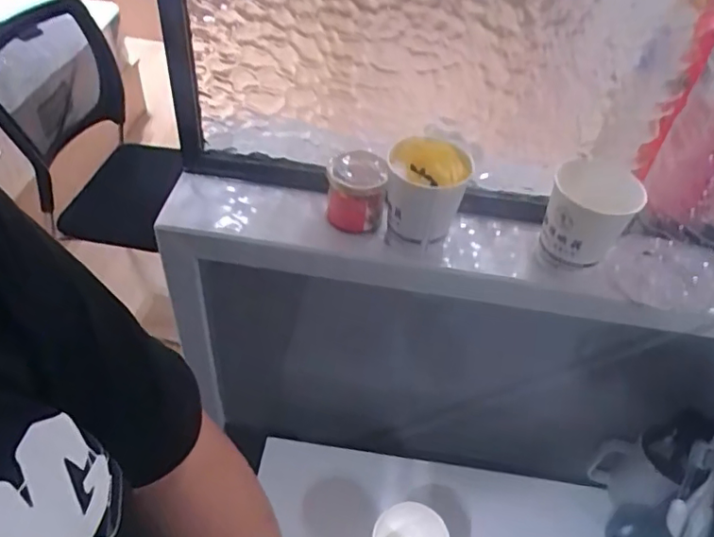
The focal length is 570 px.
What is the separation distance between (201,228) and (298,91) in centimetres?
14.6

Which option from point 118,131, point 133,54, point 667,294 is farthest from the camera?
point 133,54

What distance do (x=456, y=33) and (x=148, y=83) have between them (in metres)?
1.817

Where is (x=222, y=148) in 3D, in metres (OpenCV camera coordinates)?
(-0.128, -0.114, 0.543)

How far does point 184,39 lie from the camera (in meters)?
0.462

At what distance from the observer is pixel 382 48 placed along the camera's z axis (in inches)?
17.89

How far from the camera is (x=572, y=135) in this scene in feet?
1.627

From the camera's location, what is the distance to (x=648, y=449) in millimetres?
581

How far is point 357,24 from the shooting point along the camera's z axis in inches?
17.30

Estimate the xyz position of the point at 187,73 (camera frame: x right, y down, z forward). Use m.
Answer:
(-0.144, -0.166, 0.483)

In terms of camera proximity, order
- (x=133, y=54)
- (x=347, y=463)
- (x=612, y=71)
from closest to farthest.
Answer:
(x=612, y=71) → (x=347, y=463) → (x=133, y=54)

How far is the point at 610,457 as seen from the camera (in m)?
0.655

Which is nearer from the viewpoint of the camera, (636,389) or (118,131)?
(636,389)

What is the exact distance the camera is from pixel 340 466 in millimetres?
682

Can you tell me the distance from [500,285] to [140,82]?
1860 mm

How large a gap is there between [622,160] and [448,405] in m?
0.360

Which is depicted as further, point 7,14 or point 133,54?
point 133,54

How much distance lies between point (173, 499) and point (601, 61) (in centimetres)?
44.1

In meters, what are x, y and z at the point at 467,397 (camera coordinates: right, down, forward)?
(0.135, 0.159, 0.700)

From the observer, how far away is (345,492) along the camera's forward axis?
0.660 m

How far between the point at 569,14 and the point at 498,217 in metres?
0.194

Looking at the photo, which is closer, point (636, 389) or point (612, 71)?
point (612, 71)

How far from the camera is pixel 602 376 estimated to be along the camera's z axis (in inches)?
23.97
